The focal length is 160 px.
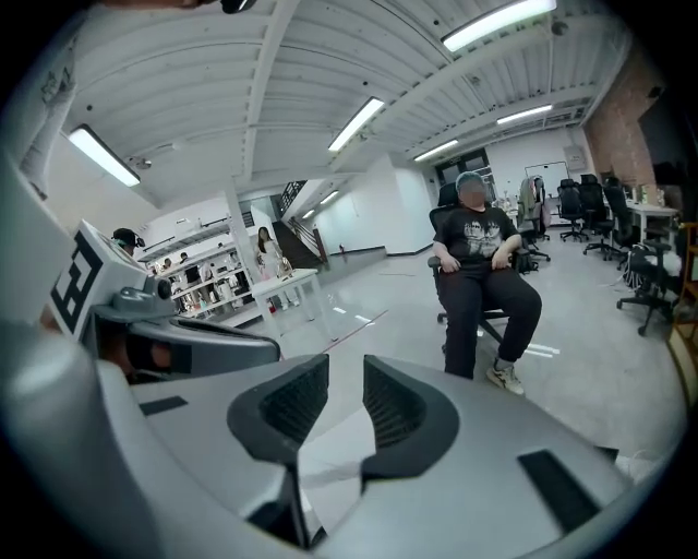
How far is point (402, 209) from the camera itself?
3.97 meters

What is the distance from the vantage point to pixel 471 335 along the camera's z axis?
662 millimetres

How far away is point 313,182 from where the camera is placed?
4.43 meters

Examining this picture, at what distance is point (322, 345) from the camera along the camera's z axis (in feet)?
5.28

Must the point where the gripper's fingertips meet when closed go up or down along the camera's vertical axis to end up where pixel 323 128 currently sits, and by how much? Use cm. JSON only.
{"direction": "up", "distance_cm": 251.6}

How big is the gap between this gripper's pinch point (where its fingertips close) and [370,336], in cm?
153.2

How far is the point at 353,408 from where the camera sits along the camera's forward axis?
2.799 feet

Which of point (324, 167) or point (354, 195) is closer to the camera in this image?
point (324, 167)

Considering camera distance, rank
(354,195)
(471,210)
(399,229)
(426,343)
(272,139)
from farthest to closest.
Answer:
1. (354,195)
2. (399,229)
3. (272,139)
4. (426,343)
5. (471,210)

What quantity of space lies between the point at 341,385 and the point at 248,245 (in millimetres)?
2977

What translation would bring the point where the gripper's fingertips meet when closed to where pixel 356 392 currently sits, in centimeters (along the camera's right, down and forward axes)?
(6.3, 71.5, 86.3)

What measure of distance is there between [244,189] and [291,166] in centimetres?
114.7

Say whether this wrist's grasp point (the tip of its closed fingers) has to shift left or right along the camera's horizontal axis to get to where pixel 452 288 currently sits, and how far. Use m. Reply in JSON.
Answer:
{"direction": "right", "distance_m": 0.581}

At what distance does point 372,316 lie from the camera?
1.91 meters

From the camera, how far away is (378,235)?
4.96 meters

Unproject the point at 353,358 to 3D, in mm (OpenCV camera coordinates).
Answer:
(53, 683, 1302)

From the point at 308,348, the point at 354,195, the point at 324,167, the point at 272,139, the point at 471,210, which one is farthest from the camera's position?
the point at 354,195

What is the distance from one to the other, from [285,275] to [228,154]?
2.34m

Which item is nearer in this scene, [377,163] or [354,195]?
[377,163]

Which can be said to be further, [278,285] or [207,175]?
[207,175]

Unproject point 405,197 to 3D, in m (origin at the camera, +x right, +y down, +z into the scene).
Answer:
(1.502, -2.097, 3.933)

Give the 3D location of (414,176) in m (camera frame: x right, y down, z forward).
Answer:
(1.945, -2.919, 4.140)

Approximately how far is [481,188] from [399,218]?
345.3 centimetres

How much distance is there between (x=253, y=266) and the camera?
2951 millimetres

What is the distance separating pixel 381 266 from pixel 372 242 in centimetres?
144.2

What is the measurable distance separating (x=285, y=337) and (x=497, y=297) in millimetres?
2163

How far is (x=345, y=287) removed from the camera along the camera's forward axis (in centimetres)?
331.7
